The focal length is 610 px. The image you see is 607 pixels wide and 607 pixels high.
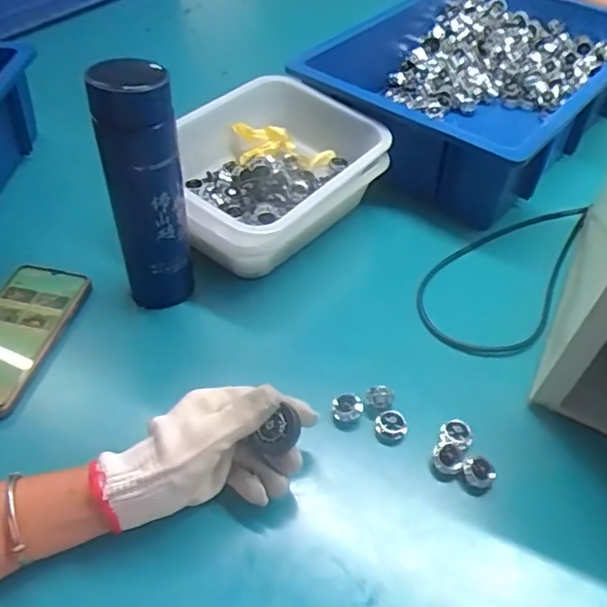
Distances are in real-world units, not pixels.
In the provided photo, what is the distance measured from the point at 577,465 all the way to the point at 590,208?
35.7 cm

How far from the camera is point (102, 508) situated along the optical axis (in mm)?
419

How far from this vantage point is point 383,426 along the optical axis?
0.52 metres

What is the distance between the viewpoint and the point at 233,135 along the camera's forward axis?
0.74m

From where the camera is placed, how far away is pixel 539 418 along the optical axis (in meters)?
0.52

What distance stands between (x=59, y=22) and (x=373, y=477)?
1.16 meters

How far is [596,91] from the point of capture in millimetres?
723

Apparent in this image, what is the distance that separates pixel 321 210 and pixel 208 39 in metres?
0.90

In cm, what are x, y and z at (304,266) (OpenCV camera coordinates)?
(0.1, -4.0, 65.7)

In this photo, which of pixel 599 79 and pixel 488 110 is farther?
pixel 488 110

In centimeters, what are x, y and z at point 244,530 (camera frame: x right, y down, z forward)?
(-4.5, 17.4, 46.5)

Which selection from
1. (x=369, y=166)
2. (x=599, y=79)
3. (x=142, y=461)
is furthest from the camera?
(x=599, y=79)

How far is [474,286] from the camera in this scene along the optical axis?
0.64 meters

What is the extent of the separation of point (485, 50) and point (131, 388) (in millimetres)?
763

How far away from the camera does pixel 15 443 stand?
1.740ft

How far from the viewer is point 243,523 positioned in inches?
18.42

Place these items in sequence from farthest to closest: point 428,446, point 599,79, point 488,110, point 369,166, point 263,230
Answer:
point 488,110 > point 599,79 > point 369,166 > point 263,230 > point 428,446

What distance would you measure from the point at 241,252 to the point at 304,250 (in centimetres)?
8.9

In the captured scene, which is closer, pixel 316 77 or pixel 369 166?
pixel 369 166

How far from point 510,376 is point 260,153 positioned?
0.39 meters

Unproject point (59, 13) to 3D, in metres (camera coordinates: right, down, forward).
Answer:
(-0.495, -0.589, 1.232)

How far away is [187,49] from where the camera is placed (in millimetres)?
1319

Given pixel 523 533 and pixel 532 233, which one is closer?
pixel 523 533
